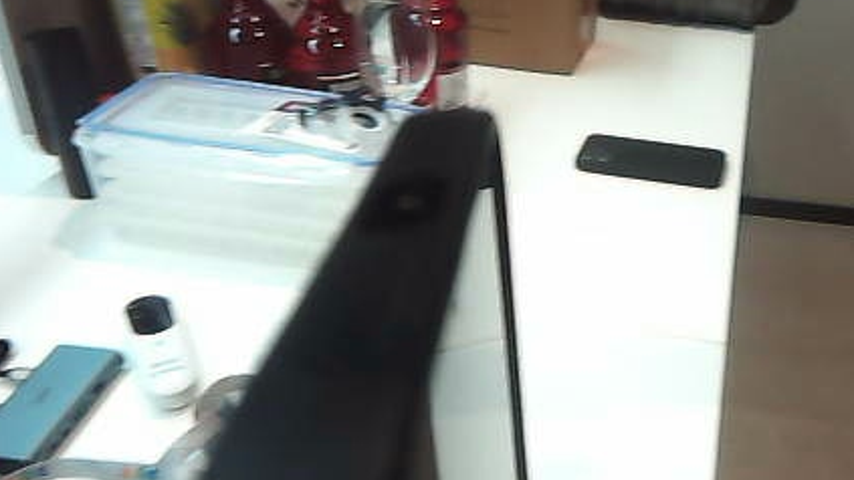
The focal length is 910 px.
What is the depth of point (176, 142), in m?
0.791
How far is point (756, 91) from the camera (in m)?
2.338
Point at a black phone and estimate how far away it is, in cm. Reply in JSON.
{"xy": [608, 154], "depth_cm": 103.9}
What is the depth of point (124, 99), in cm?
85.4
